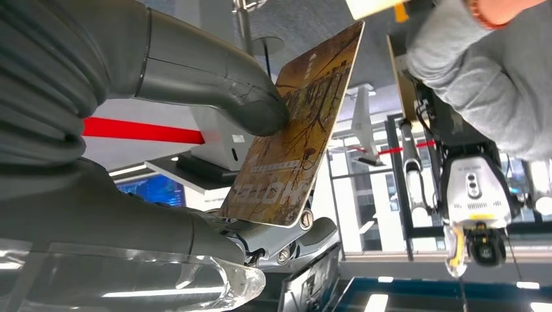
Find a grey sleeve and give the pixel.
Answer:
[488,71]

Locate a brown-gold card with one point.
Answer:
[297,130]

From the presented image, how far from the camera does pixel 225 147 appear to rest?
1147 mm

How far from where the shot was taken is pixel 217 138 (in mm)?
1157

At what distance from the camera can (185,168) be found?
44.59 inches

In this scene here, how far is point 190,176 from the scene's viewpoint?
1.070 metres

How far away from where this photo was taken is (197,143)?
118.6 cm
